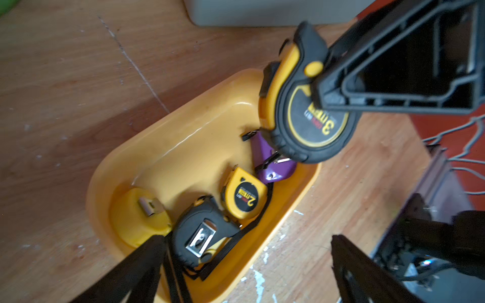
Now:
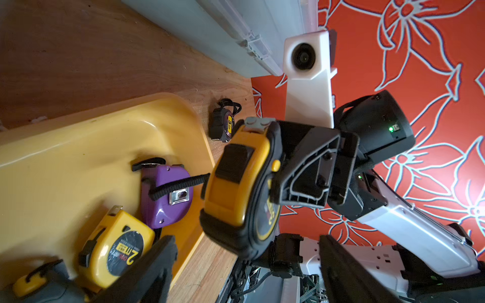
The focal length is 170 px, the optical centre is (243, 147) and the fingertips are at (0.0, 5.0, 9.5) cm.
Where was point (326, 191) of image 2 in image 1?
[468, 81]
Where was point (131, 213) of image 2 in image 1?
[245, 170]
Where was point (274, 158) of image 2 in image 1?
[306, 61]
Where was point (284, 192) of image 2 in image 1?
[334, 94]
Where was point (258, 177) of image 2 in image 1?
[283, 84]
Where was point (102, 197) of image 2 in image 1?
[227, 160]
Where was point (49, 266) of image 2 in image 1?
[206, 197]
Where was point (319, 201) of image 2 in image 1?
[447, 101]
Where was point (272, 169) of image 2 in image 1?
[306, 73]
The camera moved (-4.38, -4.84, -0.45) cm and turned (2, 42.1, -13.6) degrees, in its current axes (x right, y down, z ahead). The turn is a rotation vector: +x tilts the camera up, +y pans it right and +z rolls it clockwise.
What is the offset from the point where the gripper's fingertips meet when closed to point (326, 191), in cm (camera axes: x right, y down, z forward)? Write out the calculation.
In image 1: (468, 81)
Lens distortion: small, but non-square pixels can throw off triangulation
Estimated depth ≈ 14.7 cm
Right of the camera ≈ 7.1 cm
Down from the camera ≈ 3.5 cm
From the fingertips = (right, down, depth) - fingertips = (7.1, 3.5, 14.7) - (0.0, 5.0, 9.5) = (7.1, -1.5, 5.2) cm
Would closing now pinch that exact spot? no
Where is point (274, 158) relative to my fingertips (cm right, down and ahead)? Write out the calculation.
In image 1: (306, 61)
Lens distortion: small
Without the rotation = (306, 61) rotated by (-2, -42.1, 13.6) degrees = (194, 72)
Parallax in y = 72 - 158 = -86 px
Pixels from centre = 72 - 147 = -75 px
Depth = (focal length × move down - pixels from centre × move ahead) / parallax = (170 × (-4.84) - (-75) × (-0.45)) / (-86) = (-822.8 - 33.75) / (-86) = -856.55 / (-86) = 10.0 cm
Right of the camera = (x - centre x) × depth / focal length = (274 - 243) × 10.0 / 170 = 1.8 cm
Down from the camera = (y - centre y) × depth / focal length = (158 - 147) × 10.0 / 170 = 0.6 cm
From the fingertips = (right, down, depth) - fingertips = (1.8, 0.6, 10.0) - (0.0, 5.0, 9.5) = (1.8, -4.4, 0.5) cm
Would closing now pinch that exact spot? no
